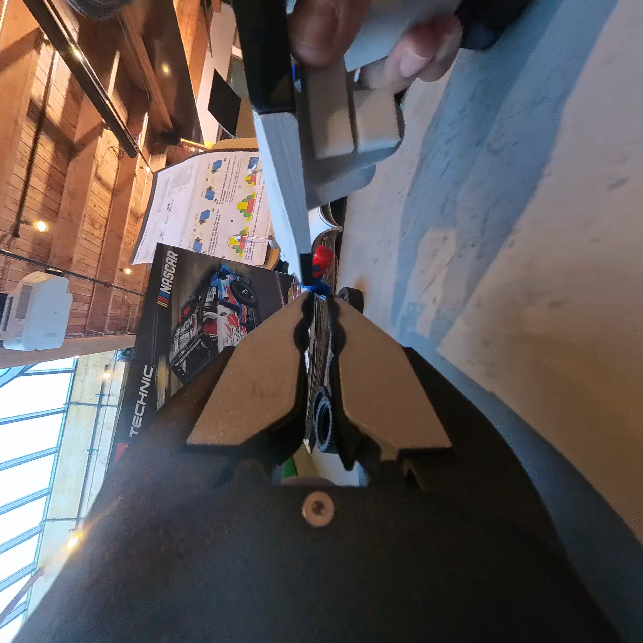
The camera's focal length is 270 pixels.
Now determine: the point at [487, 289] or the point at [92, 527], which is farther from the camera?
Answer: The point at [487, 289]
How much is the distance from the point at [342, 229] to the point at [92, 527]? (Unit: centimetres) A rough figure will do.
Answer: 33 centimeters
Tell me the distance from the viewpoint to the point at [619, 26]. (Unit: centimetres) A rough figure will do.
Answer: 8 centimeters
What's the range from the camera to the point at [342, 229]? (Unit: centimetres) A rough figure will do.
Answer: 33 centimeters
